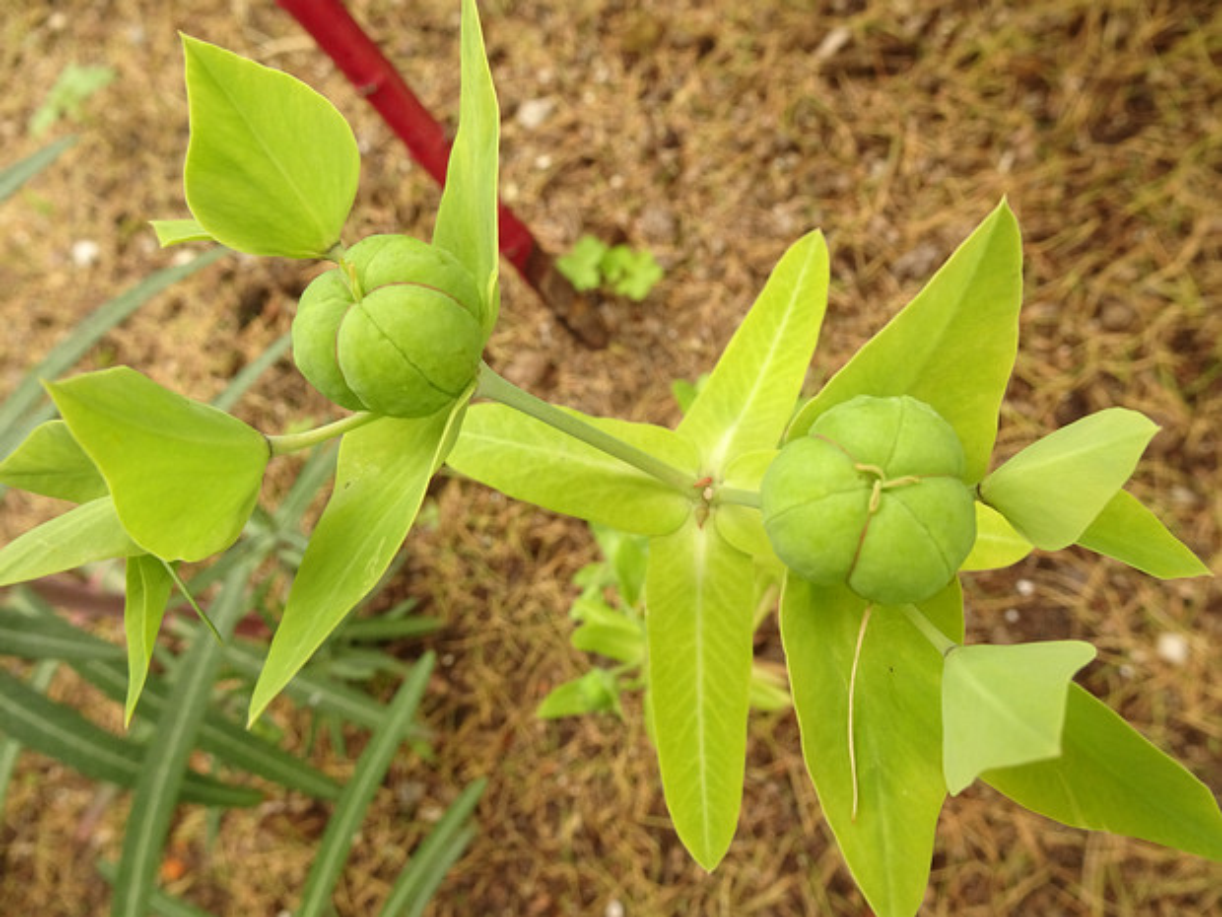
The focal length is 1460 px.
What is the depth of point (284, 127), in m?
0.09
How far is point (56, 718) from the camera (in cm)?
15.2
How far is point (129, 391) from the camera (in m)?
0.08
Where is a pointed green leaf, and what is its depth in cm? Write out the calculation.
Pixel: (700, 681)
Endpoints: (692, 519), (704, 866)
Size in pixels = sqrt((704 - 692)^2 + (866 - 519)^2) = 347 px
Actual size ≈ 2.7 cm
Distance from the camera = focal length * actual size / size in pixels = 1460 * 2.7 / 347 = 11.4 cm
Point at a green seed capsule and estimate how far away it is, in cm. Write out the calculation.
Pixel: (872, 501)
Endpoints: (761, 486), (974, 515)
Size in pixels = sqrt((974 - 761)^2 + (515 - 486)^2) = 215 px
Actual size ≈ 1.3 cm
Distance from the camera = focal length * actual size / size in pixels = 1460 * 1.3 / 215 = 8.8 cm
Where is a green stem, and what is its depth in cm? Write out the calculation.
Pixel: (578, 428)
Endpoints: (479, 379), (692, 486)
Size in pixels = sqrt((692 - 479)^2 + (486 - 379)^2) = 238 px
Actual size ≈ 1.7 cm
Distance from the camera = focal length * actual size / size in pixels = 1460 * 1.7 / 238 = 10.4 cm
